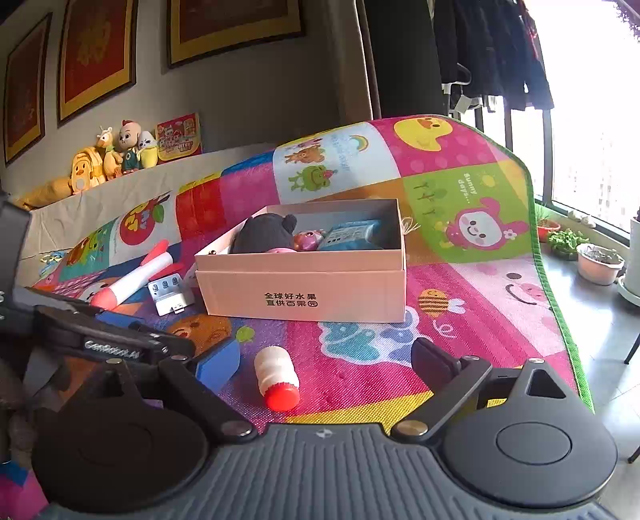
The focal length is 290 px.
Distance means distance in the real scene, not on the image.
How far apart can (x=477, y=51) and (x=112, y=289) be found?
5.640 feet

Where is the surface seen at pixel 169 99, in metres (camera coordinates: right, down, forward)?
(-0.765, -0.844, 1.159)

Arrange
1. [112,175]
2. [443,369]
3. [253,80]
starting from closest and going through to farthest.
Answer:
1. [443,369]
2. [253,80]
3. [112,175]

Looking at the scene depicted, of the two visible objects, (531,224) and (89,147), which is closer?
(531,224)

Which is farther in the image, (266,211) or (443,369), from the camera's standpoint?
(266,211)

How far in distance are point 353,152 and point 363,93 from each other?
37.3 cm

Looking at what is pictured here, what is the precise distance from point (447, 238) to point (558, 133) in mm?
2492

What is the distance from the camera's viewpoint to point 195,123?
119.0cm

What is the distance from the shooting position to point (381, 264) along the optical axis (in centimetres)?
24.3

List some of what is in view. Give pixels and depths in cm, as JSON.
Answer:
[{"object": "small bottle", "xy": [276, 376], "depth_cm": 17.2}]

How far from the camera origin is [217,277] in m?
0.28

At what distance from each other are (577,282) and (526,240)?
1419mm

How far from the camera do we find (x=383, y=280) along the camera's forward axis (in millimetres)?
245

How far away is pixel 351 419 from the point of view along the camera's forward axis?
0.17 metres

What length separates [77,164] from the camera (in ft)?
3.85

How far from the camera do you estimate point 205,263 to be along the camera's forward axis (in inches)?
10.75

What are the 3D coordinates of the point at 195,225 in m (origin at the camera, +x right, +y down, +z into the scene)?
(-0.231, -0.079, 0.500)

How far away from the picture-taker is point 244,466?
1.73 inches
